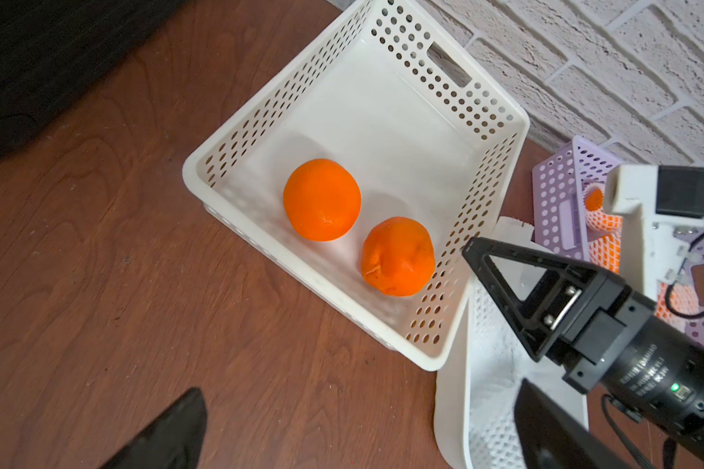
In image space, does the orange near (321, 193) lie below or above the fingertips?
Above.

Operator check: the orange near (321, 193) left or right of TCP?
left

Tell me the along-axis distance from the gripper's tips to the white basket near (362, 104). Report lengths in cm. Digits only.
37.5

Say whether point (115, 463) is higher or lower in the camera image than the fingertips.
Lower.

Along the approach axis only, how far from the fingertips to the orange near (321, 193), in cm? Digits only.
21.3

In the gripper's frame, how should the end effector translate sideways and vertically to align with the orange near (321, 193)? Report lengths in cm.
3.9 left, 2.8 down

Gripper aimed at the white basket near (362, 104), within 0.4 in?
No.

